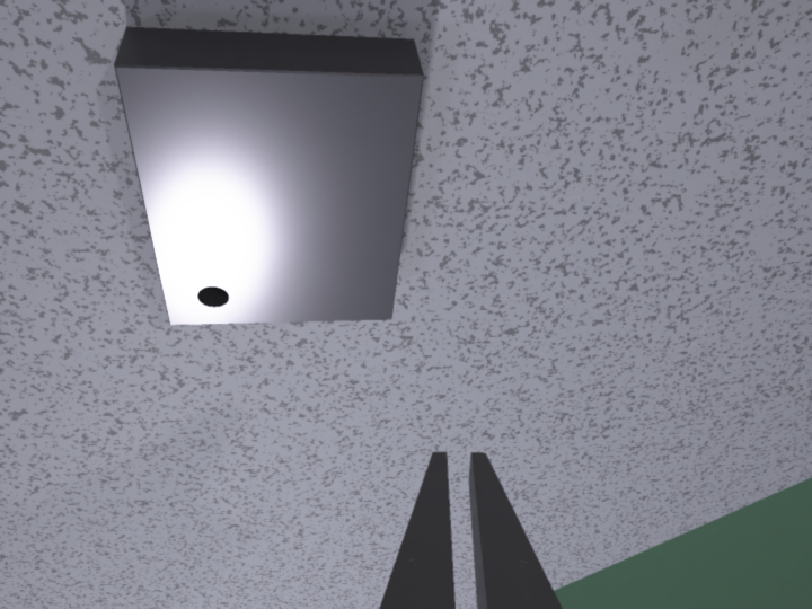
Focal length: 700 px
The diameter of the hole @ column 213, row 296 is 1.1 centimetres.
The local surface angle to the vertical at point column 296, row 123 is 90 deg.
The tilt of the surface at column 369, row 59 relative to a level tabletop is 90 deg.
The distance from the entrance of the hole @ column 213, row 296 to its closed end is 0.9 centimetres.
